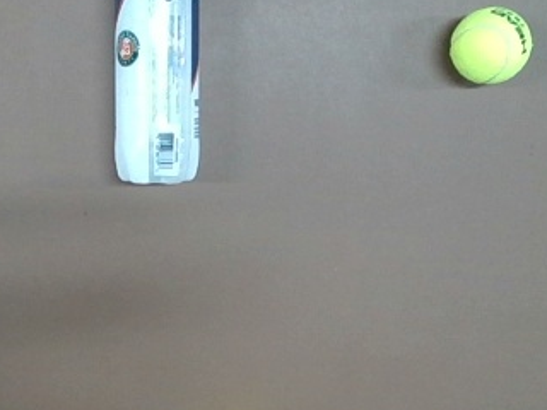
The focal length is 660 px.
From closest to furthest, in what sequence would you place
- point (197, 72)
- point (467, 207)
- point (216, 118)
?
point (197, 72) → point (216, 118) → point (467, 207)

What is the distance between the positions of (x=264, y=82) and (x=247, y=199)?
0.366 feet

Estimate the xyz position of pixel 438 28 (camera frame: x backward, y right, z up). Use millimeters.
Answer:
(-633, 151, 164)

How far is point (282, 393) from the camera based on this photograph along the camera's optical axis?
2.231 ft

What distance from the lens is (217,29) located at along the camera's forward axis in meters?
0.61

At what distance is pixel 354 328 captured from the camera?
2.218 ft

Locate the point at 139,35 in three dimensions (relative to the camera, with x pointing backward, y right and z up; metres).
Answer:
(-0.548, -0.113, 0.144)

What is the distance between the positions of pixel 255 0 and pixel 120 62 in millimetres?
140

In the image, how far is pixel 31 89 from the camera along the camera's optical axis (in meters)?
0.60

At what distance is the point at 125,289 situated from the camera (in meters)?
0.64

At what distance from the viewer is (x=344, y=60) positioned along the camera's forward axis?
62.9 cm

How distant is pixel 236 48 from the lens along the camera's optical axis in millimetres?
616

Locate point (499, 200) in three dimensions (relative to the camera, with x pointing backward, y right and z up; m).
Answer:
(-0.670, 0.216, 0.004)

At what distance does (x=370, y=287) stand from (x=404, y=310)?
0.138 feet

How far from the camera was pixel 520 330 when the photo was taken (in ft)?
2.28

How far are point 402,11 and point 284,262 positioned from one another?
260mm

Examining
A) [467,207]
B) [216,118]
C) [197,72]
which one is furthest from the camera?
[467,207]

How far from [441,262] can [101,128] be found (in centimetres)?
35.6

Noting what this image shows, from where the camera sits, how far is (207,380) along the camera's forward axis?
0.67 meters

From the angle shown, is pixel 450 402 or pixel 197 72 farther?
pixel 450 402

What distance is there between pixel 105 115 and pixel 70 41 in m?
0.07

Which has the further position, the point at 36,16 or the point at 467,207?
the point at 467,207

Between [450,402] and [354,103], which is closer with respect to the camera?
[354,103]
